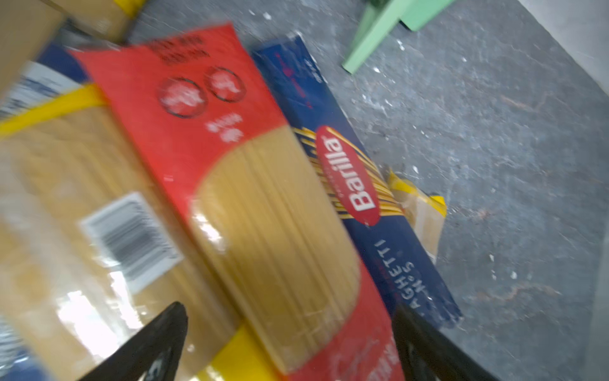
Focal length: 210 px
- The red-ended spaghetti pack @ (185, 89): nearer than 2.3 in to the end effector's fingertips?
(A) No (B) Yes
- A
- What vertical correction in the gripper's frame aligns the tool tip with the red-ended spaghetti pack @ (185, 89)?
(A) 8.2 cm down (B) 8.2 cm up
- B
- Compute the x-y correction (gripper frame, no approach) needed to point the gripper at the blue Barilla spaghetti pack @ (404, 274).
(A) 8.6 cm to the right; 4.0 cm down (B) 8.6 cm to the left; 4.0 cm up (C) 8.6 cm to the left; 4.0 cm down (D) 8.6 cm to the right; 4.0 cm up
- A
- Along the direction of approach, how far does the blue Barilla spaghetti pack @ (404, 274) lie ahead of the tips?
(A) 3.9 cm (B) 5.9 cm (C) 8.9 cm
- B
